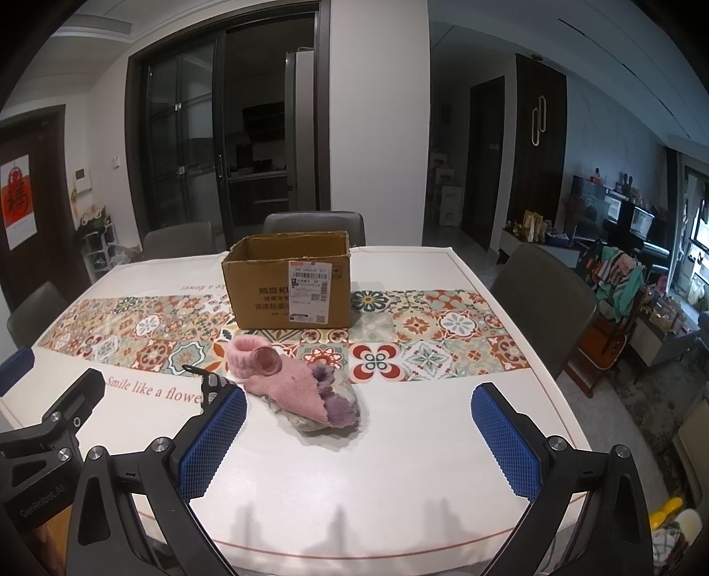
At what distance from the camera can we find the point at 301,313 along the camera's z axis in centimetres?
50.4

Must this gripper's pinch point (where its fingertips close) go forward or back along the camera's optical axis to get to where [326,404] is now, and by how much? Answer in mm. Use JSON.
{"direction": "forward", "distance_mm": 198}

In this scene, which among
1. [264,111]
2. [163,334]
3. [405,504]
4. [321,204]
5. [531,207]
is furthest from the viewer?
[264,111]

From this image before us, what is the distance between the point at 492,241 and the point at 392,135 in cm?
191.3

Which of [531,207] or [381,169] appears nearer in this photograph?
[381,169]

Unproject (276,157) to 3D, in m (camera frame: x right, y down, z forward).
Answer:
(-1.143, -2.061, 3.303)

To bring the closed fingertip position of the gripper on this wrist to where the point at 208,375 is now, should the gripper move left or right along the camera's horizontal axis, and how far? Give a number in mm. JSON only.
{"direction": "left", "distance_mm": 197}

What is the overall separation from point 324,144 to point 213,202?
90.8 centimetres

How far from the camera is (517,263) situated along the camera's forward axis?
649 millimetres

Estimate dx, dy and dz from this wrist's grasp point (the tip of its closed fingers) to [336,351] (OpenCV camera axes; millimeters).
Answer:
(-39, 45, 346)

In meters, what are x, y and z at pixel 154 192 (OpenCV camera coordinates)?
(-1.570, -0.869, 1.534)

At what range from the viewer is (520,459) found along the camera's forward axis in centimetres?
6.5

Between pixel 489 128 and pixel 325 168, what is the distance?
92.39 inches

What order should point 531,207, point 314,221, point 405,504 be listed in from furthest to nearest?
1. point 531,207
2. point 314,221
3. point 405,504

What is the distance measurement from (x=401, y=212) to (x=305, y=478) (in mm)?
1608

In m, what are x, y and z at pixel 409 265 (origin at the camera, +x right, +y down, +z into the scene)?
(0.148, -0.116, 0.782)

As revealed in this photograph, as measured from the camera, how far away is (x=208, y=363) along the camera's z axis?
1.439 ft

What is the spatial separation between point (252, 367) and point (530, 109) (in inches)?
116.83

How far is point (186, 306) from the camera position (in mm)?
597

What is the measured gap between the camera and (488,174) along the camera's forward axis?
8.835 ft

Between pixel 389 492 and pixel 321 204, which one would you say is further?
pixel 321 204

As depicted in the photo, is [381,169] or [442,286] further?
[381,169]

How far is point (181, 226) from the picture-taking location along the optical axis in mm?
890

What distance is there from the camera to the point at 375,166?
1475mm

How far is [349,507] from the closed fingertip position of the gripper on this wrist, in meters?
0.228

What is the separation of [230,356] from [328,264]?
0.220m

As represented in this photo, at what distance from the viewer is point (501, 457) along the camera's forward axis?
77 millimetres
